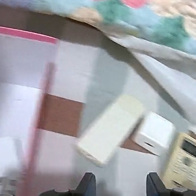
the white cube at column 155, row 134 width across (centimeters)	5.7
dist the white cube at column 155, row 134 to the charger at column 0, row 162 (centimeters)	22.7
Euclidean the cream block at column 111, row 129–the beige remote at column 186, row 160 (centimeters)	12.8
